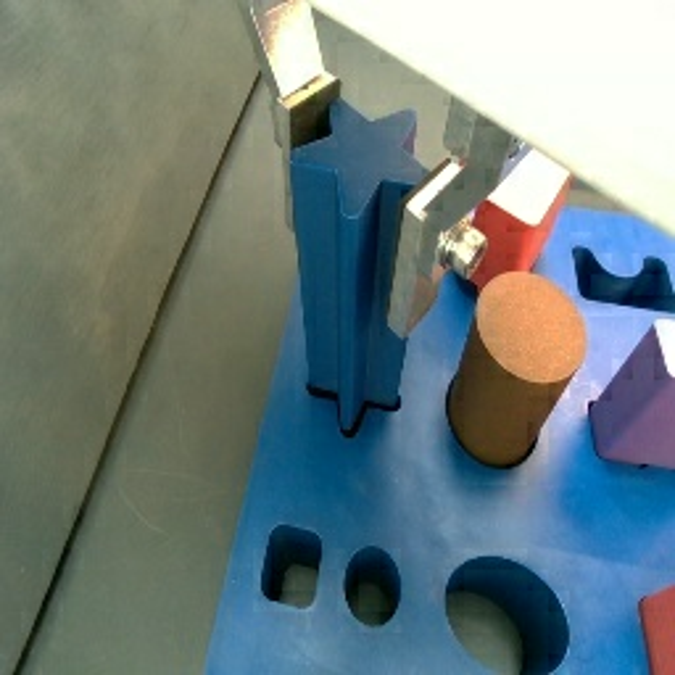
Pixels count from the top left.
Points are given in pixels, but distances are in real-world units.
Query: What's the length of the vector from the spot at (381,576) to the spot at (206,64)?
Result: 13.9 inches
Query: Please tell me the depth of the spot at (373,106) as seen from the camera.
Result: 15.8 inches
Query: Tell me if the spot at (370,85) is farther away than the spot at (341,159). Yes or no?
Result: Yes
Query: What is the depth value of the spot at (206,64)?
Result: 14.7 inches
